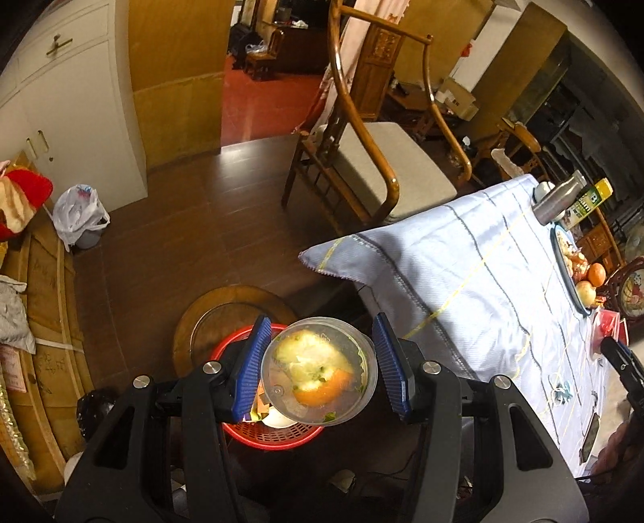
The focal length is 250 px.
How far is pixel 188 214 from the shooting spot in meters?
1.073

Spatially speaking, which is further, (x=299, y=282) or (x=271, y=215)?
(x=271, y=215)

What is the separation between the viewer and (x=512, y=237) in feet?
1.311

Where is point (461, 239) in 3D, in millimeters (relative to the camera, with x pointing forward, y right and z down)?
(323, 203, -27)

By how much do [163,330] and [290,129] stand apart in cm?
179.5

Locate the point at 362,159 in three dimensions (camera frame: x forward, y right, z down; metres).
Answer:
(0.791, 0.134, -0.332)

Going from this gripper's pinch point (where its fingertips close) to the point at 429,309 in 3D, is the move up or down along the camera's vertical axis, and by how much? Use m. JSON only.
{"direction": "down", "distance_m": 0.024}

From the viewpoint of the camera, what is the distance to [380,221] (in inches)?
27.88

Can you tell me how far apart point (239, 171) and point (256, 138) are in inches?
22.88

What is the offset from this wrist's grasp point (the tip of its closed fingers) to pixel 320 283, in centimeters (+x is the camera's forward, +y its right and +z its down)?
(96.2, -0.7, 8.1)

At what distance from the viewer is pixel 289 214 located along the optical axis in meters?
1.235

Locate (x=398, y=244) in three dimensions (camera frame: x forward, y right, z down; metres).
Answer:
(0.280, 0.089, -0.015)

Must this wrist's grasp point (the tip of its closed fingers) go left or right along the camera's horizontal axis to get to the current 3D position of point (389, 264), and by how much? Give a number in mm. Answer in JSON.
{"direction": "right", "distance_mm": 80}

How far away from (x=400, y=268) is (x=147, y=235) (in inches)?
44.79

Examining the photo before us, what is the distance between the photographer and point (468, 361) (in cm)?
23.2

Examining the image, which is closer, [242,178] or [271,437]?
[271,437]

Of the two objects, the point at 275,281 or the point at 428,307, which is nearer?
the point at 428,307

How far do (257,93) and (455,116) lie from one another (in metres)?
1.966

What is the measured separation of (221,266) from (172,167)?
74.9cm

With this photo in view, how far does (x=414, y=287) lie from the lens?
267 mm

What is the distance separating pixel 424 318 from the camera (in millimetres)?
264

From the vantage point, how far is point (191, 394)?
0.058 meters

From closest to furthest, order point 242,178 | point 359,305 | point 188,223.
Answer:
point 359,305 < point 188,223 < point 242,178

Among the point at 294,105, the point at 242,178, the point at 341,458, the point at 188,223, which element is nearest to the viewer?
the point at 341,458

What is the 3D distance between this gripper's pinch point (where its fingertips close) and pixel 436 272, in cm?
19.8

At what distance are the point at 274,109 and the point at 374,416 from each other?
2.456m

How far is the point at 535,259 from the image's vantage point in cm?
40.5
